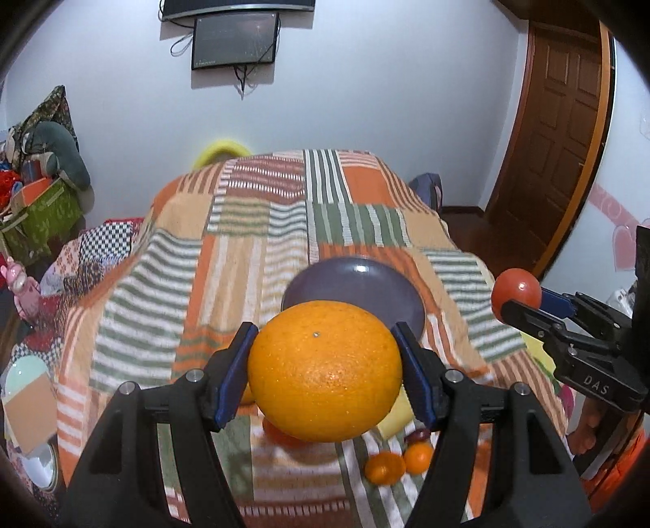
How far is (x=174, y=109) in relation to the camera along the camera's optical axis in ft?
2.91

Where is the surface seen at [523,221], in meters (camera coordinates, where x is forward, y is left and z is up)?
(1.519, -1.578, 0.325)

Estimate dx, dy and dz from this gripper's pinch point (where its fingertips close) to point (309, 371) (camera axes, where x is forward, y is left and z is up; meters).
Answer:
(-0.051, 0.006, -0.002)

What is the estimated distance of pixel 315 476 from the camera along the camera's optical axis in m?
0.17

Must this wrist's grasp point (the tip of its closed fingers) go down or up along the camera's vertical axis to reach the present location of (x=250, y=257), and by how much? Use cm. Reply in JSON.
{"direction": "up", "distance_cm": 4.2}

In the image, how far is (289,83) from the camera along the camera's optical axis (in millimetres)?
999

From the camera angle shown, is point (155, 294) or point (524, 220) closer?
point (155, 294)

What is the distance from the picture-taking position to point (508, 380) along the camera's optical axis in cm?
24.6

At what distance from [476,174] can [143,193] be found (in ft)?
7.90

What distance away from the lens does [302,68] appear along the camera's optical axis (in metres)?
0.96

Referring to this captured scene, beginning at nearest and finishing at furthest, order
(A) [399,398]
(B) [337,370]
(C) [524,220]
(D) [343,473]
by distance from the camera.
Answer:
(B) [337,370], (D) [343,473], (A) [399,398], (C) [524,220]

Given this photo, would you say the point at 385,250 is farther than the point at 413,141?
No

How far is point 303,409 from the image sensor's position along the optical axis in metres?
0.08

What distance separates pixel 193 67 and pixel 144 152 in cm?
51.5

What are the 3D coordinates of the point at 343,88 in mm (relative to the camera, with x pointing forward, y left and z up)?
(1085, -92, 913)

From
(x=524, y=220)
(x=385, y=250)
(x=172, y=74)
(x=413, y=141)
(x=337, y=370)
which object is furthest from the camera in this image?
(x=524, y=220)

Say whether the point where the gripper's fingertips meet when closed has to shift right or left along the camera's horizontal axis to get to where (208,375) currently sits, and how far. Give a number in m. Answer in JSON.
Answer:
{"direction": "left", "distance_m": 0.040}

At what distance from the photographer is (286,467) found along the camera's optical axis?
0.17 meters

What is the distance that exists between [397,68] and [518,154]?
1234 millimetres

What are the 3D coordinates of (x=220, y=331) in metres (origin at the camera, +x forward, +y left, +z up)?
(0.292, 0.135, -0.088)

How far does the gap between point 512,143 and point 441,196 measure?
97.3 centimetres

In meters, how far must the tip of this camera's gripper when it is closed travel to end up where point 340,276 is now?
0.24

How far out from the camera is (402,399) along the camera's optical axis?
0.708 feet

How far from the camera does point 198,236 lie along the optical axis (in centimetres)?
40.3

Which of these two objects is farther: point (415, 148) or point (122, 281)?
point (415, 148)

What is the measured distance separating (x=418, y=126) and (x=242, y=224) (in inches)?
55.20

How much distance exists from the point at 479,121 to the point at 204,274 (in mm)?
2009
